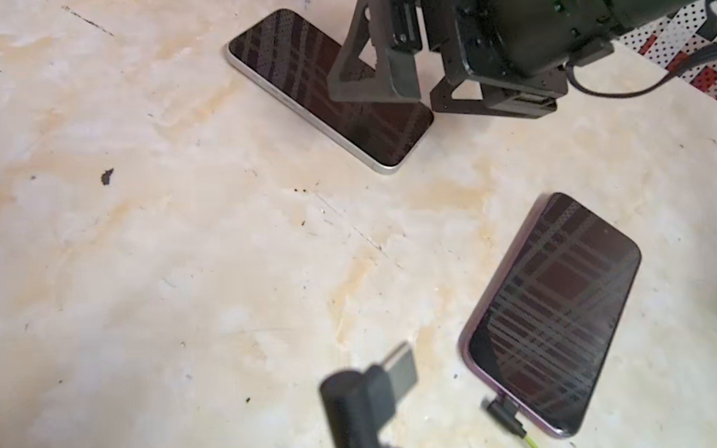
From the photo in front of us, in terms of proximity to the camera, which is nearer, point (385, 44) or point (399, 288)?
point (385, 44)

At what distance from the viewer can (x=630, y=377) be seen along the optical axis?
293 mm

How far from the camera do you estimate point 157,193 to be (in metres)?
0.285

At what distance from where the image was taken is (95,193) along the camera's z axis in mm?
276

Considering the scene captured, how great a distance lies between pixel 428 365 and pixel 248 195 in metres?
0.138

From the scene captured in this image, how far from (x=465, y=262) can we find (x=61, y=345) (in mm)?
219

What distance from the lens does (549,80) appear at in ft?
0.919

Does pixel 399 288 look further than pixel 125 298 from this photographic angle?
Yes

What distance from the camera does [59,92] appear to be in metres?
0.306

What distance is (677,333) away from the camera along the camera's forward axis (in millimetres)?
317

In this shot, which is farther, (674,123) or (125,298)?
(674,123)

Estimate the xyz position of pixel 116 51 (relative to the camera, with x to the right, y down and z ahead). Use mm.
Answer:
(-164, -110, 333)

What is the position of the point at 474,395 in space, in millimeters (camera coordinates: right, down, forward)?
(62, 85, 266)

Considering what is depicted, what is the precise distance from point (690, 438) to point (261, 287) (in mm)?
253

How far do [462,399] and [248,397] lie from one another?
0.110 metres

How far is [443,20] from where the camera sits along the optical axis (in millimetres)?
243

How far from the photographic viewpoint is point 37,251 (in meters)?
0.253
